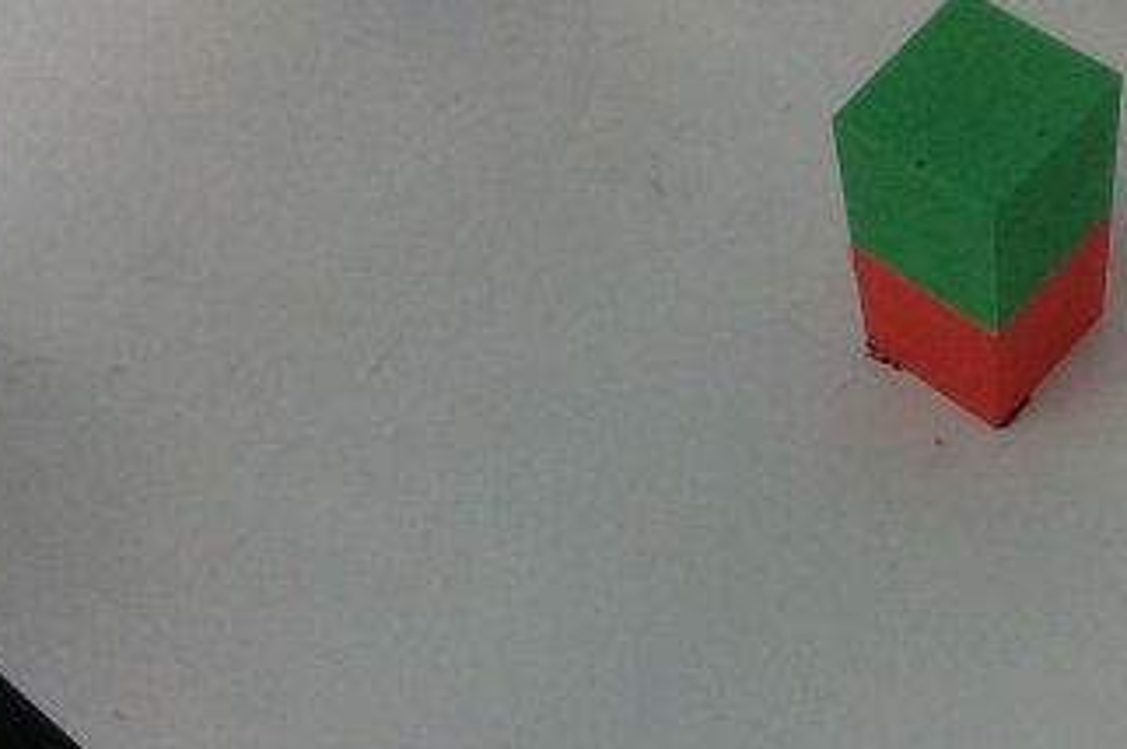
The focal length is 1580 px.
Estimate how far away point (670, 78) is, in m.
0.530
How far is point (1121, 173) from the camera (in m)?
0.488
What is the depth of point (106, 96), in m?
0.564
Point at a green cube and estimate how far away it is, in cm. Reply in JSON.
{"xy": [974, 127], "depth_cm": 37.7}
